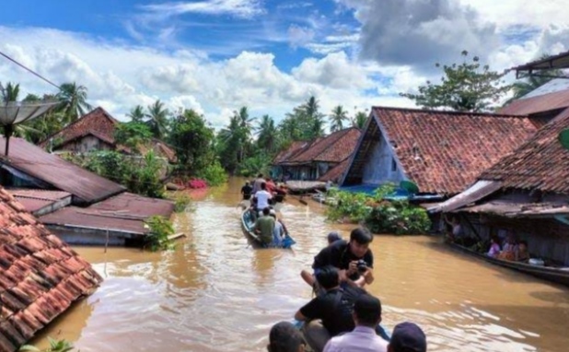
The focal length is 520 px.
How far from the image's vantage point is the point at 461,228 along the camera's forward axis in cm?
1719

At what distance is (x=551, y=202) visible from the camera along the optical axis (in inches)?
513

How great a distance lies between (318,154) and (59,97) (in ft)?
91.4

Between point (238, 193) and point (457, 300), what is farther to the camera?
point (238, 193)

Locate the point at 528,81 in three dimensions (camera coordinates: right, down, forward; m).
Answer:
(22.70, -8.80, 48.59)

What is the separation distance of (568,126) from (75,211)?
14350mm

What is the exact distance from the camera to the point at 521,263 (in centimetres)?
1259

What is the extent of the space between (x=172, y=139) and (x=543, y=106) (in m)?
25.4

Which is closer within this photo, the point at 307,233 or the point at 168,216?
the point at 168,216

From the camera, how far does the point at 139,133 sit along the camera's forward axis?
35375mm

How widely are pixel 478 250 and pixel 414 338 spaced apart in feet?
42.4

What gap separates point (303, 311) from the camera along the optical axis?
17.1ft

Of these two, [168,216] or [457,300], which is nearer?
[457,300]

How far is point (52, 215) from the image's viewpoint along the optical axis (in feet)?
42.6

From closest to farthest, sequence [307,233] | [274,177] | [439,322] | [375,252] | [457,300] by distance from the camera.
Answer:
[439,322]
[457,300]
[375,252]
[307,233]
[274,177]

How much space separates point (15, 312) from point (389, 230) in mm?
15382

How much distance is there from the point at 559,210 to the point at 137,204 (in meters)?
12.9

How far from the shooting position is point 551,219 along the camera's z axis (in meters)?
12.4

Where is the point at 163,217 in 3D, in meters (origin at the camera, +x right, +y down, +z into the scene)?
(-3.36, 1.16, 14.48)

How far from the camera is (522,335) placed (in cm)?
823

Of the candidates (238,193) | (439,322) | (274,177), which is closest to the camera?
(439,322)

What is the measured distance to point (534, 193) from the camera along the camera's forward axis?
13.7m

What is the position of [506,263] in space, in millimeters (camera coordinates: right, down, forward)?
(5568, 2179, 13055)
